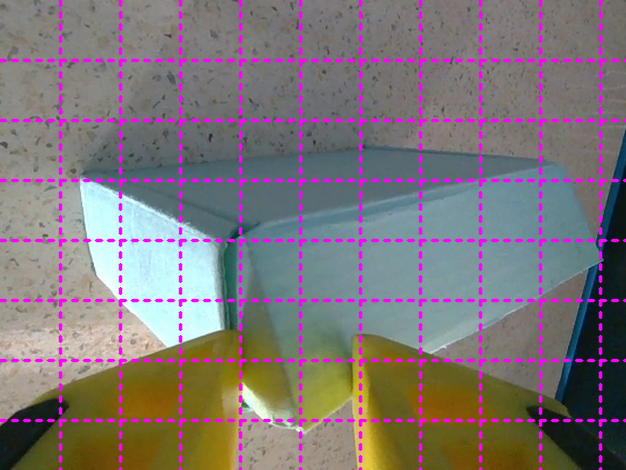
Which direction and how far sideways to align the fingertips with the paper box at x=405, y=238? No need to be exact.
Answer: right by 28mm
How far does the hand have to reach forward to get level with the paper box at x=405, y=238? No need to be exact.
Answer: 28mm
